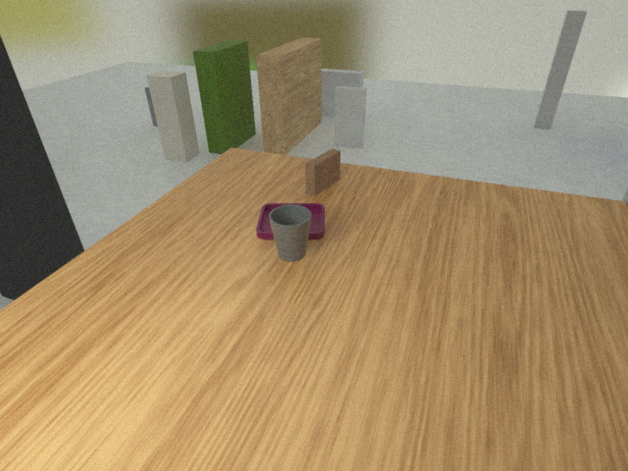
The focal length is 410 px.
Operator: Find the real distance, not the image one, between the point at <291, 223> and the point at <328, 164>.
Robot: Roughly 248 mm.
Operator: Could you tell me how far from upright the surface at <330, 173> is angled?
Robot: Roughly 0°.
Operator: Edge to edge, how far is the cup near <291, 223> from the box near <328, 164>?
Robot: Roughly 189 mm.
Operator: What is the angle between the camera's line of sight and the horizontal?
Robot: Roughly 33°.
